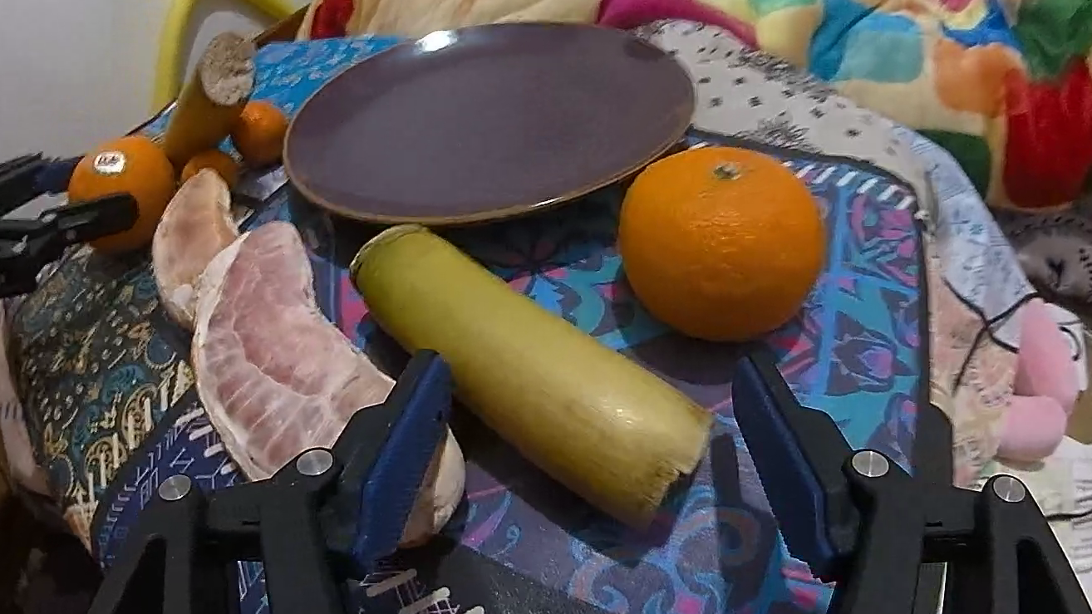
If the dark brown plate at (518, 117) were slid to the orange at (720, 237), which way would it move in the image, down or up?
A: down B: up
A
Which side of the image would the orange at (720, 237) move toward on its way to the dark brown plate at (518, 117), the left or the right?
A: left B: right
A
From what you can see, is the orange at (720, 237) narrow enough to fit between fingers opened to 2.4cm?
A: Yes B: No
B
Quick one: is the dark brown plate at (518, 117) farther from the lens than the orange at (720, 237), or closer?
A: closer B: farther
B
